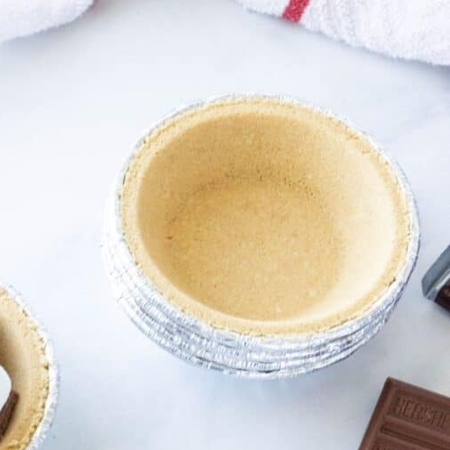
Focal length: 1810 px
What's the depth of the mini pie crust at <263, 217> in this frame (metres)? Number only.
0.527
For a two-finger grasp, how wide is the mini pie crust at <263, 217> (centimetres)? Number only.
8.3
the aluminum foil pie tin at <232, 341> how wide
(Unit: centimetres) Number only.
7.9
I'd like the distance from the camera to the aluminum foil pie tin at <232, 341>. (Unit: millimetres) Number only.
483
